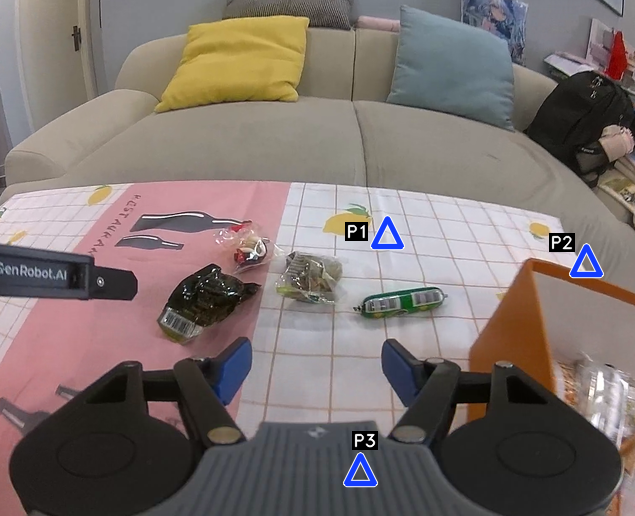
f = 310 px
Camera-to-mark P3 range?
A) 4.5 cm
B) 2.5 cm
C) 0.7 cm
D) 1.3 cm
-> A
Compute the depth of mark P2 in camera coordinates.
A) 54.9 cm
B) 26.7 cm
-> A
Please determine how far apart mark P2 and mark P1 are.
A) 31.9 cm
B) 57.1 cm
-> B
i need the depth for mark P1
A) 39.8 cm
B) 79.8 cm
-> A
